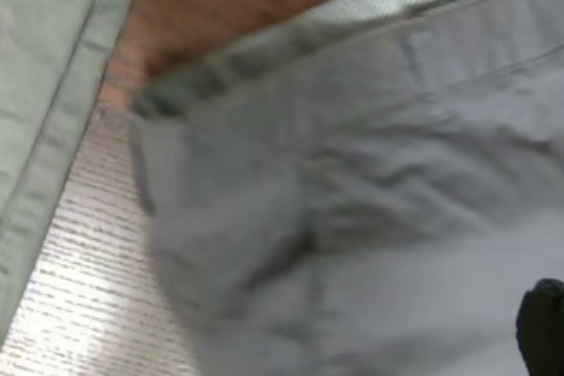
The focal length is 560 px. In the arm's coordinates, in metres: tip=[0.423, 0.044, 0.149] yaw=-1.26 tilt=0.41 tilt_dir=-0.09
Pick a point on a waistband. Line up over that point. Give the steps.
Waistband: pixel (217, 129)
Where the gripper would land: (198, 159)
Error right in the picture ~ 0.008 m
Error up in the picture ~ 0.013 m
Picture right, in the arm's axes = (cos(yaw), sin(yaw)) = (cos(-1.26), sin(-1.26)) = (0.306, -0.952)
Picture up, in the arm's axes = (-sin(yaw), cos(yaw)) = (0.952, 0.306)
Move = error right * picture right + error up * picture up = 0.008 * (0.306, -0.952) + 0.013 * (0.952, 0.306) = (0.015, -0.004) m
Goal = tip + move = (0.423, 0.044) + (0.015, -0.004) = (0.438, 0.040) m
Distance to move = sqrt(0.015**2 + (-0.004)**2) = 0.016 m
Lined up already (within 0.02 m)? 0.016 < 0.02, so yes
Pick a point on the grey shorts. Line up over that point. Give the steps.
Grey shorts: pixel (420, 157)
Where the gripper would land: (198, 159)
Error right in the picture ~ 0.105 m
Error up in the picture ~ 0.000 m
Picture right, in the arm's axes = (cos(yaw), sin(yaw)) = (cos(-1.26), sin(-1.26)) = (0.306, -0.952)
Picture up, in the arm's axes = (-sin(yaw), cos(yaw)) = (0.952, 0.306)
Move = error right * picture right + error up * picture up = 0.105 * (0.306, -0.952) + 0.000 * (0.952, 0.306) = (0.032, -0.100) m
Goal = tip + move = (0.423, 0.044) + (0.032, -0.100) = (0.455, -0.056) m
Distance to move = sqrt(0.032**2 + (-0.100)**2) = 0.105 m
Lined up already (within 0.02 m)? 0.105 >= 0.02, so no
